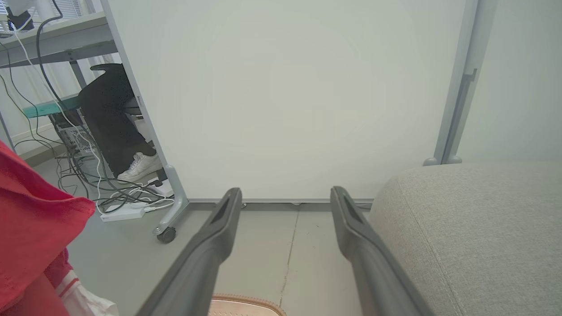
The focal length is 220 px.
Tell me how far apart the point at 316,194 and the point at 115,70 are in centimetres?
137.4

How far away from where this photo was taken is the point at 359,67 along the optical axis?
0.644m

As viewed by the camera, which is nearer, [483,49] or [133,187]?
[483,49]

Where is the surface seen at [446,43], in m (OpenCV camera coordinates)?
(0.442, -0.306, 0.587)

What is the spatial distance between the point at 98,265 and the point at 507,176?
120.1cm

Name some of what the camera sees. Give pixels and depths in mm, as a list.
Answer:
- seat [479,228]: 280 mm

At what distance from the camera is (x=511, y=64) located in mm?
581

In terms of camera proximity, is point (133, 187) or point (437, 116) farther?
point (133, 187)

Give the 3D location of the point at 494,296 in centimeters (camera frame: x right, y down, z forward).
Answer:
(22.3, 14.4, 20.5)

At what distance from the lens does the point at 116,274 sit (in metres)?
0.721

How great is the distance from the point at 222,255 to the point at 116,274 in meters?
0.918

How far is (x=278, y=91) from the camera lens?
704 mm

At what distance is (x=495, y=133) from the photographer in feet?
2.175

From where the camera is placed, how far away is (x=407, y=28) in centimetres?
58.6

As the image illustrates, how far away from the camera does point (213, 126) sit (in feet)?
2.587

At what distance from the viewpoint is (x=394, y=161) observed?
752 millimetres

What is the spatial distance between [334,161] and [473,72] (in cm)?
46.4
